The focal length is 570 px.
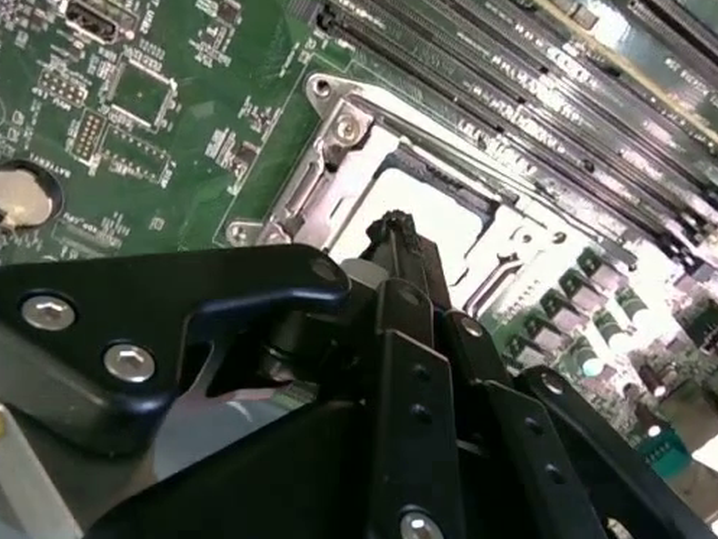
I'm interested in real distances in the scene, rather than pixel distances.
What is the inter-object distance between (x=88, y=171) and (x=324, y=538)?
0.16m

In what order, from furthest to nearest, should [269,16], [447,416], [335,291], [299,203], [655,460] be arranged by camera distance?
1. [655,460]
2. [299,203]
3. [269,16]
4. [335,291]
5. [447,416]

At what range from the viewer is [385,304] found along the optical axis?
114mm

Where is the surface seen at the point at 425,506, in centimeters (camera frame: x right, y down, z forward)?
(0.8, 2.9, 6.8)

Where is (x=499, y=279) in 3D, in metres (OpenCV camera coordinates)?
(0.050, 0.004, 0.204)

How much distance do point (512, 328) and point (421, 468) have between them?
0.510ft

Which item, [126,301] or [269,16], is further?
[269,16]

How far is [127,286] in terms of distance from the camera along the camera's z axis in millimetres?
86

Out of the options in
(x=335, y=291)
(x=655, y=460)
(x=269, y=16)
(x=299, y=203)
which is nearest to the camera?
(x=335, y=291)

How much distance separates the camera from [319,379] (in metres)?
0.11

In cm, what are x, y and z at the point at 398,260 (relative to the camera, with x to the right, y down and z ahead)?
(1.0, -0.2, 14.1)

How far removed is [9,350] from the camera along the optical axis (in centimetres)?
6.9

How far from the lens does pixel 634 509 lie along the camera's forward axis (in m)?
0.10

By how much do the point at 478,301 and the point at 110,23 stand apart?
5.70 inches

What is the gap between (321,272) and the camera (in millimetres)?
115

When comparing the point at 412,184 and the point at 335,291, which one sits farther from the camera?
the point at 412,184

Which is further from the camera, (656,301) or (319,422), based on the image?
(656,301)

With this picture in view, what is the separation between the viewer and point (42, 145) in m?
0.18

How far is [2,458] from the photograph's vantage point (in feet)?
0.24

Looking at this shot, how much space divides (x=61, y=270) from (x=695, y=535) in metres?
0.11

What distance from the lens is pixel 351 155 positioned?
0.18m

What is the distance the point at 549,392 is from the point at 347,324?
1.75 inches

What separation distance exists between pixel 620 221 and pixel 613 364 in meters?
0.07
